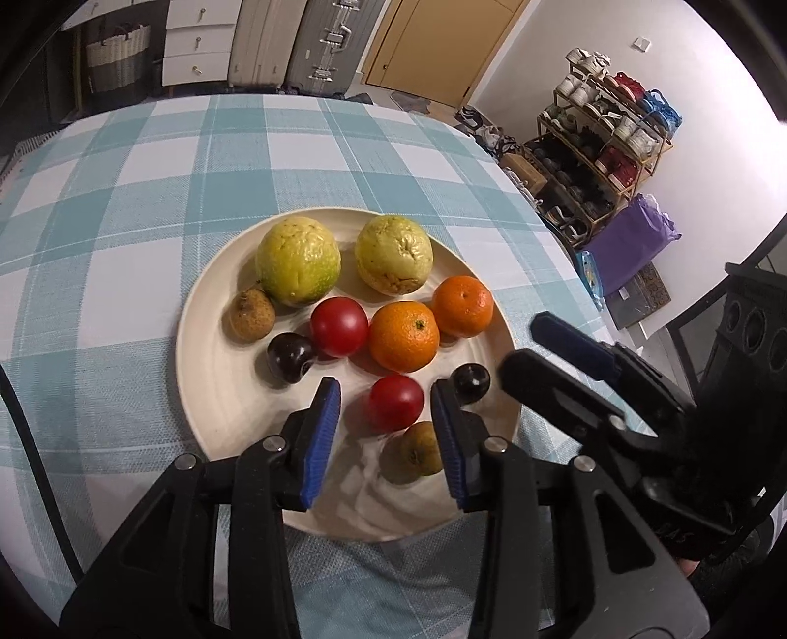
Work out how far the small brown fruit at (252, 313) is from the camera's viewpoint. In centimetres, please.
13.8 centimetres
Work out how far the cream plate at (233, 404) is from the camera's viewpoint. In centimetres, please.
13.1 centimetres
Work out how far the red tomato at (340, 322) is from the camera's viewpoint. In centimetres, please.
15.0 centimetres
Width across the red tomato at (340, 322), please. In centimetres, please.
3.0 centimetres
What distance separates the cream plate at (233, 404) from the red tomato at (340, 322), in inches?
2.7 inches
